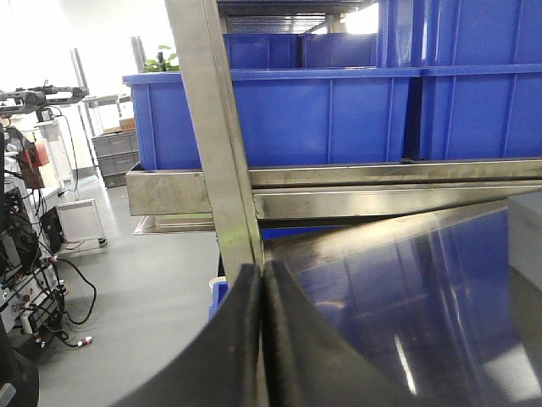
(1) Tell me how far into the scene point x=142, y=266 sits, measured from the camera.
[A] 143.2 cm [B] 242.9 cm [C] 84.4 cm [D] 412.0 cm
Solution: B
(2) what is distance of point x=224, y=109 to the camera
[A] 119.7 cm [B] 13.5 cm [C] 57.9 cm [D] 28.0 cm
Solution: C
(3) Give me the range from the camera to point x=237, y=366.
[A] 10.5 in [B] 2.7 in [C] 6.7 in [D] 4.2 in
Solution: B
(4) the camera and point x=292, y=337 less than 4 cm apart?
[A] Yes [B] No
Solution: B
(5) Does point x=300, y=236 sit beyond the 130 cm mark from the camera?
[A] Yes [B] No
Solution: B
